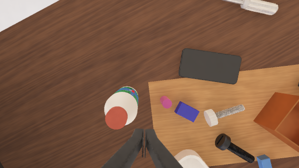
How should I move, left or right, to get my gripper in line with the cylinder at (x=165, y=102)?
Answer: Should be right.
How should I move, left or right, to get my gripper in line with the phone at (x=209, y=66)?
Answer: Should be right.
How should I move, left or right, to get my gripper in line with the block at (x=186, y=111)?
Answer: Should be right.
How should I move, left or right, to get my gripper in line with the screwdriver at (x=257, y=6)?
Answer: Should be right.
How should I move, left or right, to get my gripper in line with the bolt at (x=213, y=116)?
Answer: Should be right.
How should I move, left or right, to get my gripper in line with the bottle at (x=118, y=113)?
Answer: Should be left.
